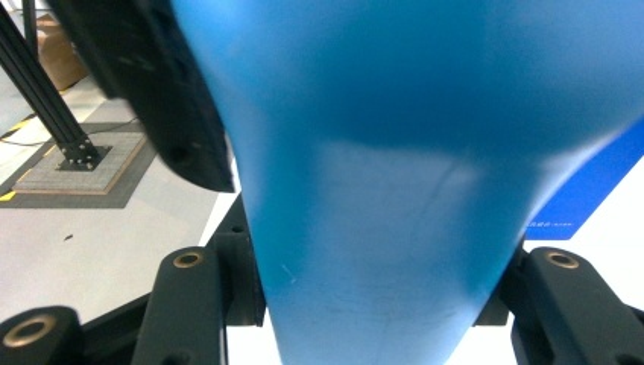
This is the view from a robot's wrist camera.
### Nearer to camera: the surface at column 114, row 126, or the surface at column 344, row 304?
the surface at column 344, row 304

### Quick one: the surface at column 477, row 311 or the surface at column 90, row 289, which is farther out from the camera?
the surface at column 90, row 289

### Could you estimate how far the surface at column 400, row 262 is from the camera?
57 mm

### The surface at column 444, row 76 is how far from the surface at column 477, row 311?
62 mm

